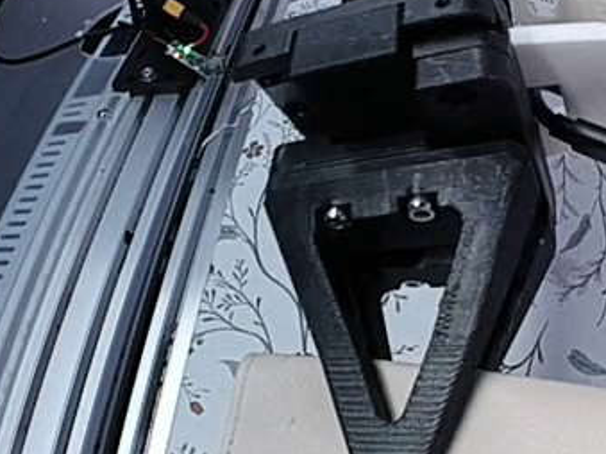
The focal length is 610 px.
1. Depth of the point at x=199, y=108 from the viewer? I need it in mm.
around 448 millimeters
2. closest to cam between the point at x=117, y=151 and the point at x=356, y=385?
the point at x=356, y=385
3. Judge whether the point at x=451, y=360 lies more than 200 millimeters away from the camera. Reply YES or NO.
NO
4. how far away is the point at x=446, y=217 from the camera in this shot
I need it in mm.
around 135 millimeters
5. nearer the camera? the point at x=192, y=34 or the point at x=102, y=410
the point at x=102, y=410
